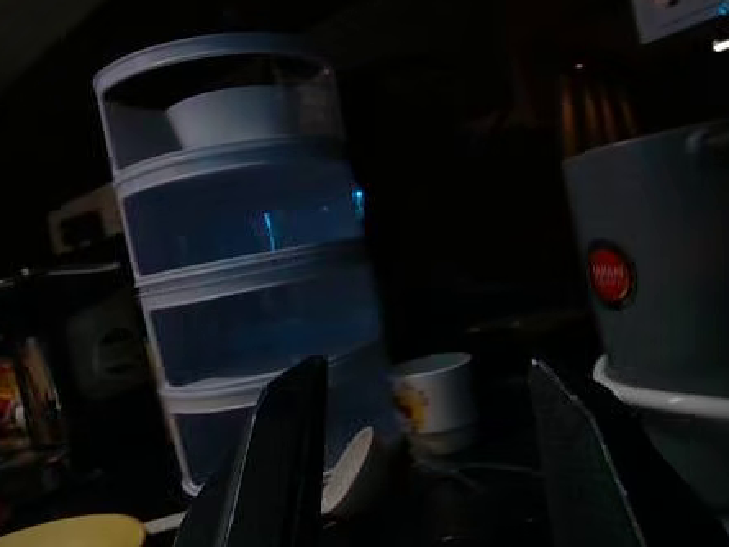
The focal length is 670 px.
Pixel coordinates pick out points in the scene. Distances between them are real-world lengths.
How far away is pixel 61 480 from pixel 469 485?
0.531 metres

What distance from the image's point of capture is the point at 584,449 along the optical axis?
86 mm

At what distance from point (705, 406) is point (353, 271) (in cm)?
33.7

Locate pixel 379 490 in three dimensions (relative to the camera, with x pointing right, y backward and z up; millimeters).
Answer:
(11, -491, -161)

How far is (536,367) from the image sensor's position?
0.352ft

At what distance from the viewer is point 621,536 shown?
0.073m

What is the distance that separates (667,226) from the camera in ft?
1.272

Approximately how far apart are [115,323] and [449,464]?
0.493 metres

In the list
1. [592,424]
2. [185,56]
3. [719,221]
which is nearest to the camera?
[592,424]

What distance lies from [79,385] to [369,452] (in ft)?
1.633

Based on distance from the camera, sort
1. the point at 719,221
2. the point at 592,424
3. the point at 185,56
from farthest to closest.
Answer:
the point at 185,56 → the point at 719,221 → the point at 592,424

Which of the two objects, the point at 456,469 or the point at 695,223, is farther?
the point at 456,469

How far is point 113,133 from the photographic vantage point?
0.601 m

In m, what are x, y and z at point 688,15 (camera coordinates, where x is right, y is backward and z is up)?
(0.234, -0.473, 0.186)

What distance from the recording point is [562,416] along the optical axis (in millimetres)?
95

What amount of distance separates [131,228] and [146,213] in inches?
0.76

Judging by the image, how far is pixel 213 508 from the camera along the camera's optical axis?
7.4 centimetres

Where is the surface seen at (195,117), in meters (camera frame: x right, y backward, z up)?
(-0.151, -0.597, 0.141)

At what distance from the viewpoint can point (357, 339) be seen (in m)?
0.629

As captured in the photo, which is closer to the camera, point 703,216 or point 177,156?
point 703,216

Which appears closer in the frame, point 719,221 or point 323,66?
point 719,221

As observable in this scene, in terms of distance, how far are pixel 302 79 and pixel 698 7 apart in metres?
0.345

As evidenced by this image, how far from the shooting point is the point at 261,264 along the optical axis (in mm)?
572
